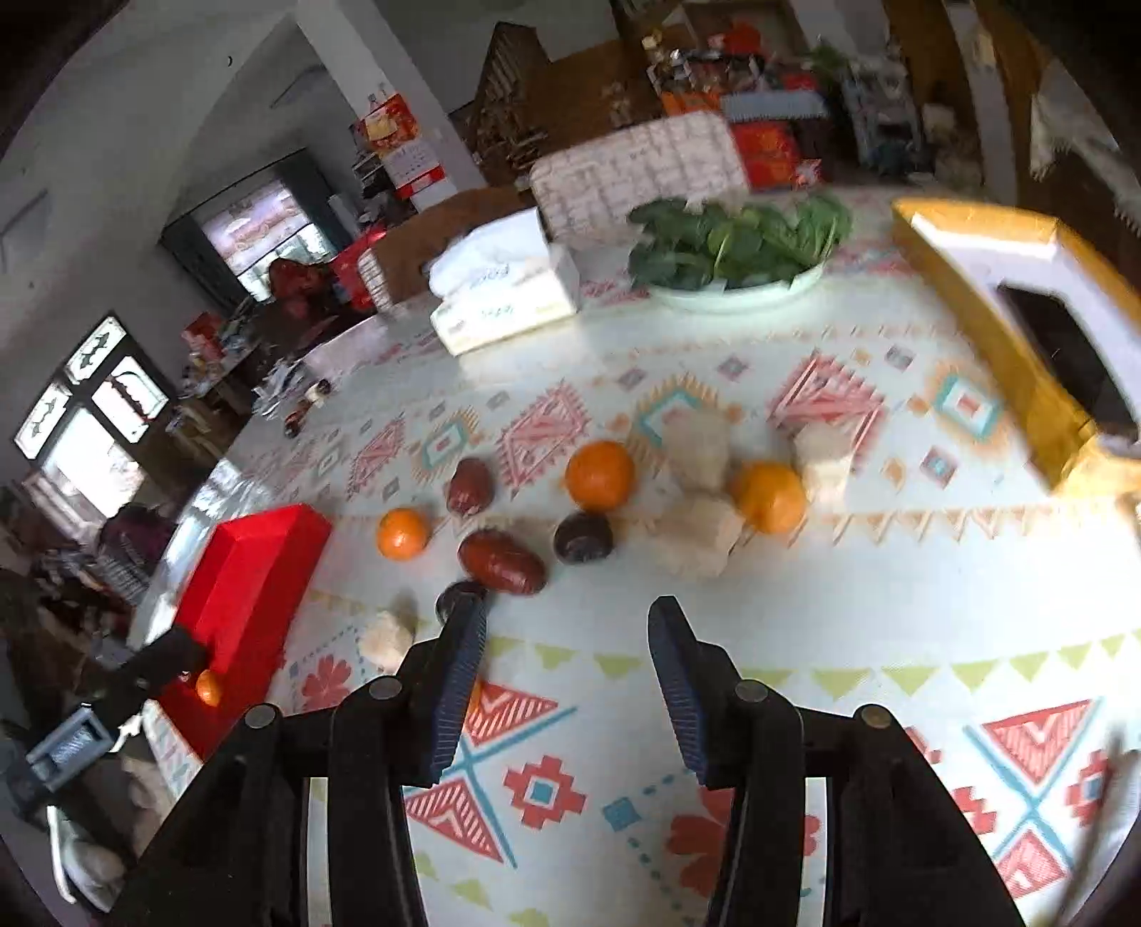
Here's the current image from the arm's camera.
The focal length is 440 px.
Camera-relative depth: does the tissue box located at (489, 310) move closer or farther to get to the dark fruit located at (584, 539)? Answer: closer
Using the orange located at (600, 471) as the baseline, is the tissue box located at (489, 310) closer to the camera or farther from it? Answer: farther
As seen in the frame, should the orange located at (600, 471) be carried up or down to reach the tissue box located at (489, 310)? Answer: up
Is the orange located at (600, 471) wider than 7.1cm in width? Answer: no
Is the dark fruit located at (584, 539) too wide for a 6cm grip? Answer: no
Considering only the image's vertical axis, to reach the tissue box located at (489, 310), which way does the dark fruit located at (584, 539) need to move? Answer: up
